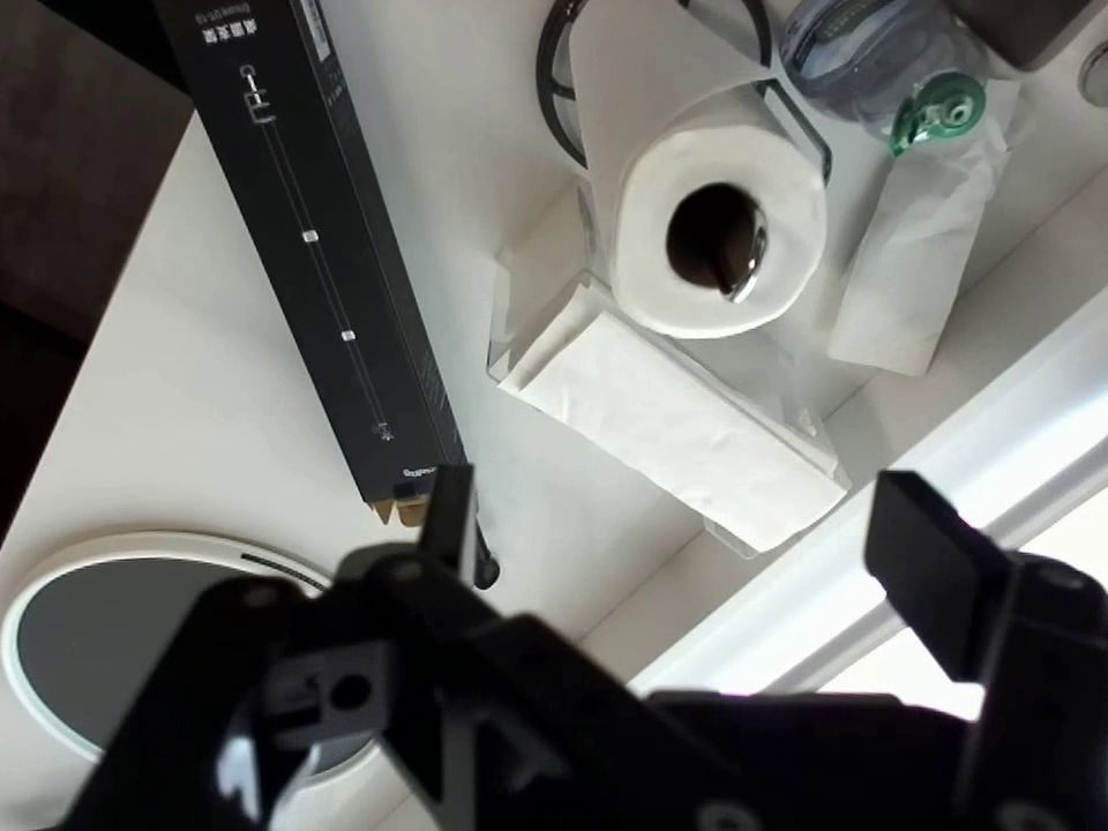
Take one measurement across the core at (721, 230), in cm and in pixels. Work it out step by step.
Actual size ≈ 4.2 cm
Edges: (694, 285), (742, 189)
Apparent size = sqrt((742 - 694)^2 + (285 - 189)^2) = 107 px
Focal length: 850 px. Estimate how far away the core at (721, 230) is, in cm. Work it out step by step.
Distance from the camera = focal length * actual size / apparent size = 850 * 4.2 / 107 = 33.4 cm
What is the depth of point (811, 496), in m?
0.593
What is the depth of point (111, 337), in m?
0.742
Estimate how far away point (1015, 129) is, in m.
0.620
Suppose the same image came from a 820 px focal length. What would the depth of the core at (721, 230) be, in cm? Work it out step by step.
Distance from the camera = focal length * actual size / apparent size = 820 * 4.2 / 107 = 32.2 cm
